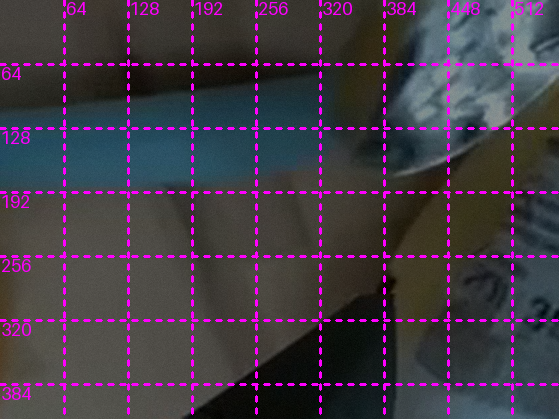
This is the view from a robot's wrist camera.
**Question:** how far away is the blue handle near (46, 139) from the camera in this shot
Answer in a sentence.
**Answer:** The blue handle near (46, 139) lies at roughly 6 inches from the camera.

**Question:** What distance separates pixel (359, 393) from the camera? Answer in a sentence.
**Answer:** Pixel (359, 393) lies at roughly 3 inches from the camera.

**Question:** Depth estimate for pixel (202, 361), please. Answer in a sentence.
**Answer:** The camera sees pixel (202, 361) at a depth of 8 inches.

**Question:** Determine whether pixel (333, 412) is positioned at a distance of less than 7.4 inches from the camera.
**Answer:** yep

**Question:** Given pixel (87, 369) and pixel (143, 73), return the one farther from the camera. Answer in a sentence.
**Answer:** Depth comparison of pixel (87, 369) and pixel (143, 73): the farther is pixel (87, 369).

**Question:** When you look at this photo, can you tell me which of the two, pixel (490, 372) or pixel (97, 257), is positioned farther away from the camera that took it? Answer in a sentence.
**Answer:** Between pixel (490, 372) and pixel (97, 257), the more distant from the lens is pixel (97, 257).

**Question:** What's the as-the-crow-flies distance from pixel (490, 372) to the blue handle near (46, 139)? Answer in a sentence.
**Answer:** The Euclidean distance from pixel (490, 372) to the blue handle near (46, 139) measures 3 inches.

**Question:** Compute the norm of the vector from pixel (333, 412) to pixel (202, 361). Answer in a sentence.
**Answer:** Going straight from pixel (333, 412) to pixel (202, 361) covers 5 inches.

